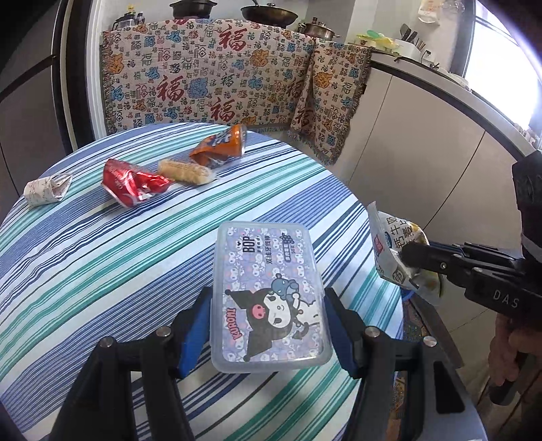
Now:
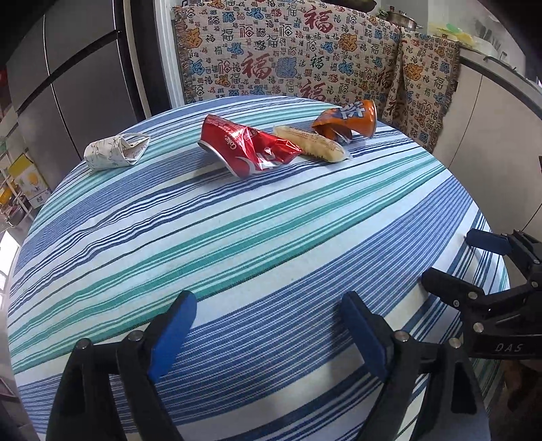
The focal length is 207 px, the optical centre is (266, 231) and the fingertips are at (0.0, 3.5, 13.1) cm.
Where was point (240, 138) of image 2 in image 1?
[125, 180]
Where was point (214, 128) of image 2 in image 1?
[109, 173]
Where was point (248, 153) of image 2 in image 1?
[131, 190]
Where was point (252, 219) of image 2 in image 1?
[137, 237]
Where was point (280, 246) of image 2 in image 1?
[153, 253]
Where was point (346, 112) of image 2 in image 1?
[217, 139]
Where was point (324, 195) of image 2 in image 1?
[190, 212]
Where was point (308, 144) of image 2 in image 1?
[183, 172]
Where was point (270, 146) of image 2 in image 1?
[147, 182]
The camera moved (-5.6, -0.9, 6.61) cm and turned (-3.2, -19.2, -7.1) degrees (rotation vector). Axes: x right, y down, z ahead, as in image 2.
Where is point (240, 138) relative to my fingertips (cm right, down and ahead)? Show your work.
Match in image 1: (125, 180)
Lens distortion: too large to triangulate
Depth ≈ 15.0 cm
Right of the camera ≈ -2.1 cm
Down from the camera ≈ -7.2 cm
From the fingertips = (right, down, depth) − fingertips = (-2.1, -7.2, 15.0) − (0.0, 3.5, 13.1) = (-2.1, -10.7, 1.9) cm
Between the fingers? no
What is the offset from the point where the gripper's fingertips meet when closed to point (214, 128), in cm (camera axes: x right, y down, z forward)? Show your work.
Match in image 1: (109, 173)
Lens distortion: too large to triangulate
Depth ≈ 15.1 cm
Right of the camera ≈ -4.3 cm
Down from the camera ≈ -8.5 cm
From the fingertips = (right, down, depth) − fingertips = (-4.3, -8.5, 15.1) − (0.0, 3.5, 13.1) = (-4.3, -12.0, 2.0) cm
Between the fingers? no
